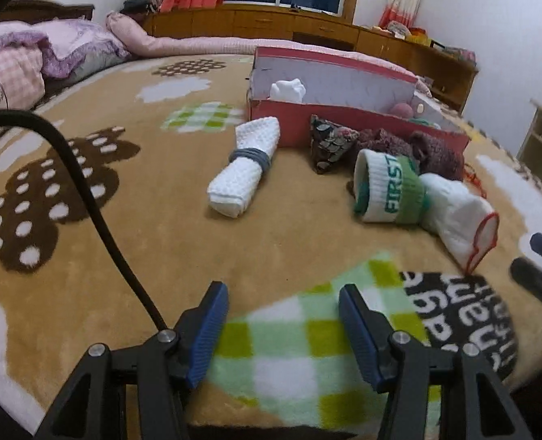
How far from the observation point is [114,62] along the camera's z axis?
74.5cm

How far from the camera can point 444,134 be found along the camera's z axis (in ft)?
0.741

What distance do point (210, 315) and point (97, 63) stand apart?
103.8 cm

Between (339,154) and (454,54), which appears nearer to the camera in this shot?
(339,154)

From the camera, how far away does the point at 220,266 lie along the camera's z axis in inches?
5.22

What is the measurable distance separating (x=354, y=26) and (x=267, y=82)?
7.262 ft

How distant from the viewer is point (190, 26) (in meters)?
1.612

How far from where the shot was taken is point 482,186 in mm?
239

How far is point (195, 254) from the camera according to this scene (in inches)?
5.40

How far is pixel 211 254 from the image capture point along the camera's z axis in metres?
0.138

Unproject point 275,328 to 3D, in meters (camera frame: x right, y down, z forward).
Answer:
(0.002, 0.050, 0.108)

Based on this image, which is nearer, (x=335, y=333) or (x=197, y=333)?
(x=197, y=333)

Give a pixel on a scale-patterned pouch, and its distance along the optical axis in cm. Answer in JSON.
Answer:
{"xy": [329, 142], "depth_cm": 20.0}

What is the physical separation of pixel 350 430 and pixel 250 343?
6.3cm

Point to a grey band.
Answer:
[251, 154]

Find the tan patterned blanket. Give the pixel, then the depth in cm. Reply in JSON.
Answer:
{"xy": [150, 239], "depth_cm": 14.2}

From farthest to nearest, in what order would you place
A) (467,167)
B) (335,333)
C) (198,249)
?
1. (467,167)
2. (198,249)
3. (335,333)

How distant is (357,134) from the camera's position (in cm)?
19.3

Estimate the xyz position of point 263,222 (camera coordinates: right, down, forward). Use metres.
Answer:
(-0.005, 0.002, 0.160)

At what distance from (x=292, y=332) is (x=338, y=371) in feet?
0.094
